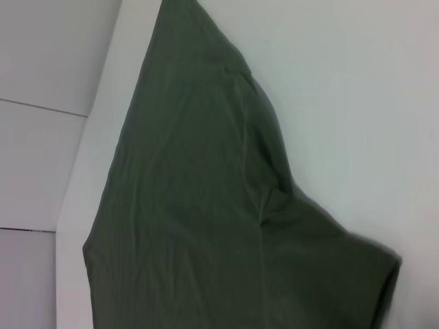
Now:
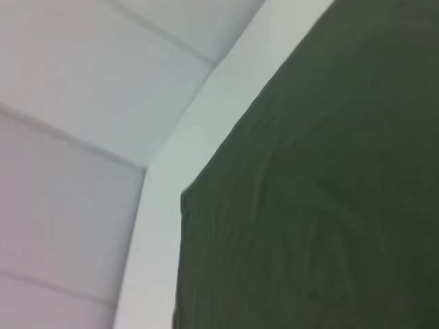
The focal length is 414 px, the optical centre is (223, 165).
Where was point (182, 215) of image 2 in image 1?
[86, 267]
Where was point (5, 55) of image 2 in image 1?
out of view
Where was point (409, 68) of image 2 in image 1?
[200, 101]
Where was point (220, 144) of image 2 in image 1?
[102, 193]
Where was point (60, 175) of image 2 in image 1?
out of view
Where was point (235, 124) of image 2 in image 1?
[109, 170]
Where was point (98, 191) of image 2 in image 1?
[9, 270]
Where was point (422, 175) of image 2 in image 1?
[219, 190]
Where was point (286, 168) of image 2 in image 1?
[147, 205]
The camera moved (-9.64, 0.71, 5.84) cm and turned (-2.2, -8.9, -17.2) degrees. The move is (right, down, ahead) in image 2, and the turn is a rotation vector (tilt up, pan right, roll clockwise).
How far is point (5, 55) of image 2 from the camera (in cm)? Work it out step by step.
In image 1: out of view, so can't triangulate
Depth ≈ 96.3 cm
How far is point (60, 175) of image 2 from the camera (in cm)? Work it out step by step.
In image 1: out of view, so can't triangulate
Depth ≈ 106.5 cm
